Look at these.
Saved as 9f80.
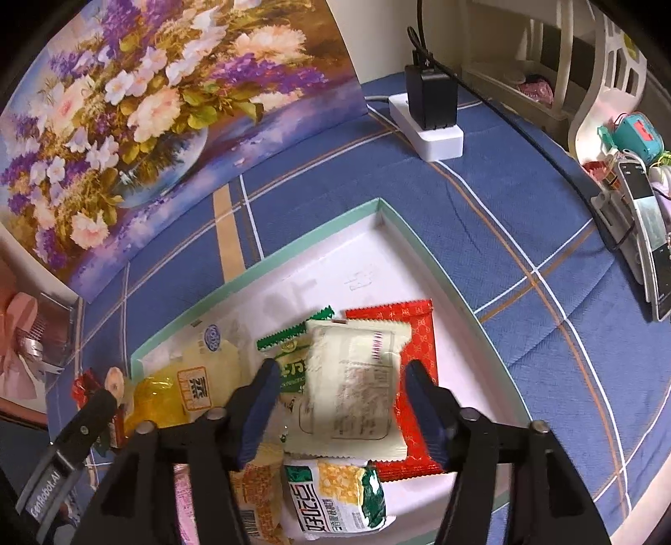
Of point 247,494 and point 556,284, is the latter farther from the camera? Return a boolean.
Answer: True
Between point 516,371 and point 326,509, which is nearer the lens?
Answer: Point 326,509
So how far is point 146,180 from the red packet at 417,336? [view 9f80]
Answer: 36.0 cm
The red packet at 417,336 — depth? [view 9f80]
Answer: 16.2 cm
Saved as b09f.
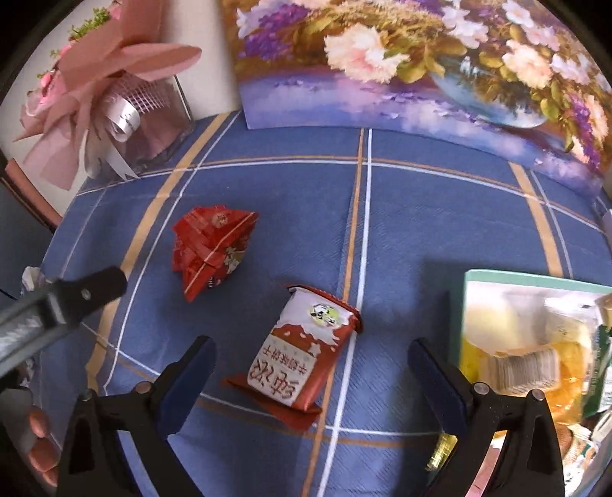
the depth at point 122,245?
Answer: 21.1 cm
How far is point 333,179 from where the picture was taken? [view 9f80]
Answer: 24.9 cm
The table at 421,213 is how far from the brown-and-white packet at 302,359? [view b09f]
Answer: 14.6 cm
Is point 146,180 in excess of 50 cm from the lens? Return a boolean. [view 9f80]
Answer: False
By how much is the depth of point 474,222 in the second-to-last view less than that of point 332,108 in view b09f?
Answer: 3.3 cm
